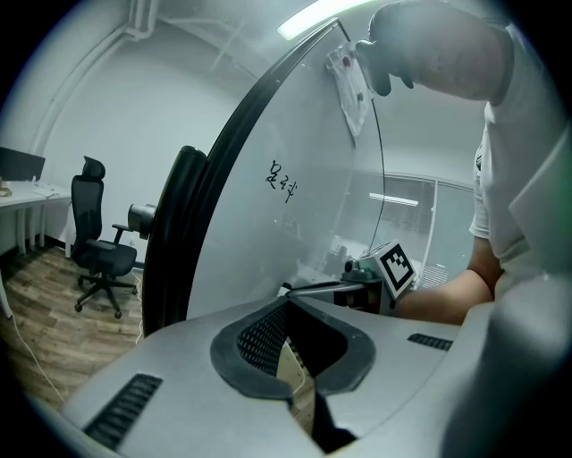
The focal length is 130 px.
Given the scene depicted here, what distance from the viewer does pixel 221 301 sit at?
125 mm

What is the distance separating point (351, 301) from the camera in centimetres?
15.8

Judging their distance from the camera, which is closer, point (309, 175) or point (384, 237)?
point (309, 175)

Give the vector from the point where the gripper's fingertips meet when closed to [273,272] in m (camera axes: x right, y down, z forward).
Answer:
(-0.025, 0.001, 0.064)

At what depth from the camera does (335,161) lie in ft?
0.728

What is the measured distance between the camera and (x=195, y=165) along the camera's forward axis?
73mm

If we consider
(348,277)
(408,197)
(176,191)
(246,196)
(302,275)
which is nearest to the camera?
(176,191)

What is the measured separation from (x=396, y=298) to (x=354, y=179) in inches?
11.41

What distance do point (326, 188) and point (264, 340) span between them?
0.731ft

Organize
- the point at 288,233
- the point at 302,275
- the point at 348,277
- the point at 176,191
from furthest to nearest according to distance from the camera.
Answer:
1. the point at 302,275
2. the point at 348,277
3. the point at 288,233
4. the point at 176,191

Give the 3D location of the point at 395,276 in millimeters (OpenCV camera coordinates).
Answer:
(145, 60, 144)

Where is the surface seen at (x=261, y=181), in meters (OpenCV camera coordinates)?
(-0.024, -0.050, 0.125)

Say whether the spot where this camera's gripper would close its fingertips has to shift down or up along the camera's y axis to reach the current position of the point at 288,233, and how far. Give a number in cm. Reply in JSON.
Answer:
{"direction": "up", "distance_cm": 5.2}

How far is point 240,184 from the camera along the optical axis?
0.364ft

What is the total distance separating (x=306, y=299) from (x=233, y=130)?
5.89 inches

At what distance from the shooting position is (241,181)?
0.110 m

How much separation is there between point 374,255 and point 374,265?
0.015 metres

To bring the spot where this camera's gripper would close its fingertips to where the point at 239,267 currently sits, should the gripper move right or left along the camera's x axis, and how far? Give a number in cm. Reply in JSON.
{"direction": "left", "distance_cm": 5.6}

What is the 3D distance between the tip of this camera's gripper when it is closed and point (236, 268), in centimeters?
6.4

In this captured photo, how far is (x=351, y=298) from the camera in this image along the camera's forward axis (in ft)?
0.517

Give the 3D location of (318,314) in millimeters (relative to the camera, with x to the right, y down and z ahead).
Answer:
(20, 50, 73)

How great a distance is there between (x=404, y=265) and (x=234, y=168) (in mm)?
239

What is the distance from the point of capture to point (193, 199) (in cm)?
8.3

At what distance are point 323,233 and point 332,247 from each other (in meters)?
0.073

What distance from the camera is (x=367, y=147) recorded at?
357 mm

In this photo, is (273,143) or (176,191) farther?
(273,143)

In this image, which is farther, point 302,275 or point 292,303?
point 302,275
